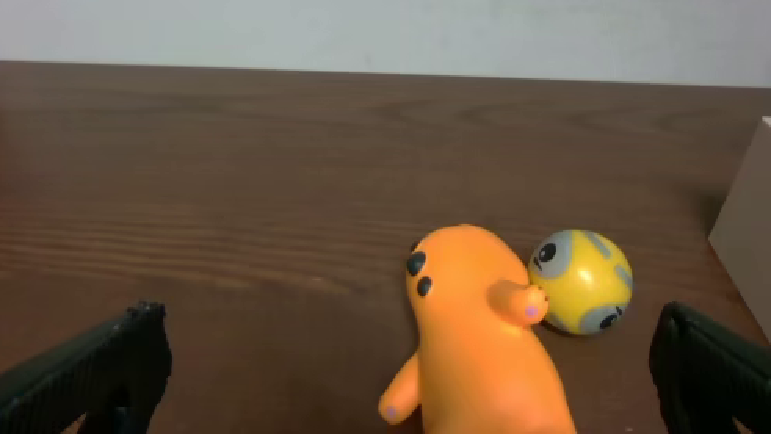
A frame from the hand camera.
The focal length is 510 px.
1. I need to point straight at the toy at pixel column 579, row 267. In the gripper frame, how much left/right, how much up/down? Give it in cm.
Move the gripper 9.8 centimetres right and 10.8 centimetres down.
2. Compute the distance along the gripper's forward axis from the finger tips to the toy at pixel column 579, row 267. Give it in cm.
That'd be 15.4 centimetres.
